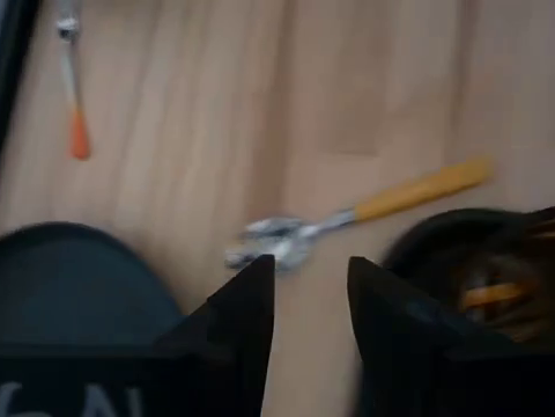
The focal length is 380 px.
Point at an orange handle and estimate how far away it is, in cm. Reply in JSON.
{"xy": [79, 133], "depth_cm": 33.1}
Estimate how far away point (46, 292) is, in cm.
31.3
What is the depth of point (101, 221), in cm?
31.3
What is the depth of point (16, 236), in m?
0.295
